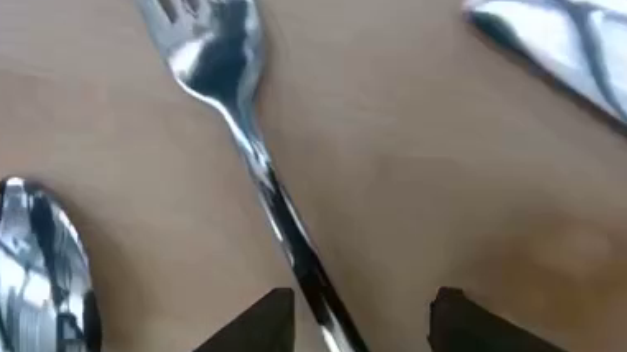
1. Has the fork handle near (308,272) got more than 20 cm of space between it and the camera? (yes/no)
No.
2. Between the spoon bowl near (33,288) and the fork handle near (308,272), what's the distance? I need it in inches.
It comes to 2.4 in.
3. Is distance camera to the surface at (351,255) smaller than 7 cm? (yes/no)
No.
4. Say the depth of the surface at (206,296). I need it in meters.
Roughly 0.118 m.
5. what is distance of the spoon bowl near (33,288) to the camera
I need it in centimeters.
Around 11.5 cm.
